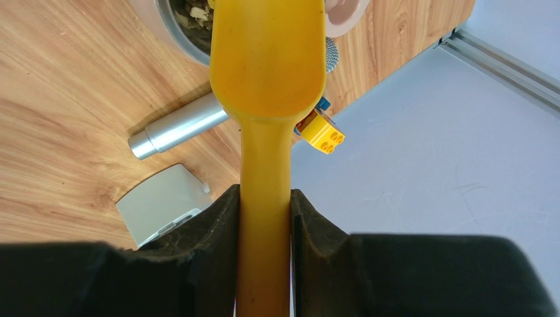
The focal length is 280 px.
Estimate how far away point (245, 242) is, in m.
0.11
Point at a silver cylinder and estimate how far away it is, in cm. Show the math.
Position in the image: (199, 115)
Endpoints: (169, 113), (183, 141)
Apparent span = √((183 - 169)² + (141 - 113)²) = 31 px
True span ≈ 3.0 cm
Depth = focal length · true span / apparent span = 280 · 3.0 / 31 = 27.1 cm
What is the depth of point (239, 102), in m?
0.13
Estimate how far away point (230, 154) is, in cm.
39.4
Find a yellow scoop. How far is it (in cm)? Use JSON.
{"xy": [267, 56], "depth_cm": 13.0}
